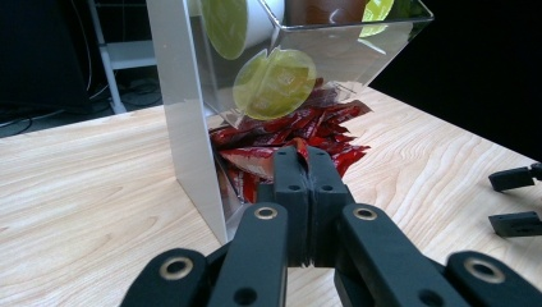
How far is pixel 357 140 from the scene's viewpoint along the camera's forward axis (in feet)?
1.431

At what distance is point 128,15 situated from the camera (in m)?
1.638

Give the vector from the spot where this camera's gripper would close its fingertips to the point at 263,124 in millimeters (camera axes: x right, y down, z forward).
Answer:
(-15, -28, 79)

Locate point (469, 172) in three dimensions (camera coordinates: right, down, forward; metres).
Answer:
(0.282, 0.026, 0.392)

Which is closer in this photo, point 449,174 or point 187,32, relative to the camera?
point 187,32

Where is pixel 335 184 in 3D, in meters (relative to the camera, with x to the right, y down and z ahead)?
(0.019, 0.009, 0.083)

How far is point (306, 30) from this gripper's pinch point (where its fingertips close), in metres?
0.069

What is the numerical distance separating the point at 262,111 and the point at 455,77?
83.4 cm

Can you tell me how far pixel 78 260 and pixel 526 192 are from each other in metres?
0.519

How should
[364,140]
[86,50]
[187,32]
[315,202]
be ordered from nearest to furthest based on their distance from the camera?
[315,202], [187,32], [364,140], [86,50]

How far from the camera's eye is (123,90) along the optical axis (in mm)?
1913

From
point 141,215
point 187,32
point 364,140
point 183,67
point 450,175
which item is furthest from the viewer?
point 364,140

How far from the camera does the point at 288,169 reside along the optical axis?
3.71 inches

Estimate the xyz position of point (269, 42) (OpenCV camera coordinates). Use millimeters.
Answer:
(-1, -56, 139)

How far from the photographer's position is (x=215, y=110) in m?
0.197

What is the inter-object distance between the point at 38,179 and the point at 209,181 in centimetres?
22.4

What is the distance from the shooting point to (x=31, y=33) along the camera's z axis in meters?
1.220

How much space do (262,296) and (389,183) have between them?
344 mm

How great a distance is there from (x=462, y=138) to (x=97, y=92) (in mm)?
1831

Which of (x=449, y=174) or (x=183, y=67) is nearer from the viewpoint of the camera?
(x=183, y=67)

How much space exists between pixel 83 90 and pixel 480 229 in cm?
163.6

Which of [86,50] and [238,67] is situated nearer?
[238,67]

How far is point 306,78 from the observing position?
17.5 cm

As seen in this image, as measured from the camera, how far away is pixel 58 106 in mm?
1449

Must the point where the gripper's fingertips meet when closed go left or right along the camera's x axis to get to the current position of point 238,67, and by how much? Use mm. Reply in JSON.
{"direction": "left", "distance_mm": 28}

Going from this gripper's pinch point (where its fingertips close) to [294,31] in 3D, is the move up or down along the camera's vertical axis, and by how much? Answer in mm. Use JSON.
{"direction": "up", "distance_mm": 65}

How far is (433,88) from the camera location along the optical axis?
850mm
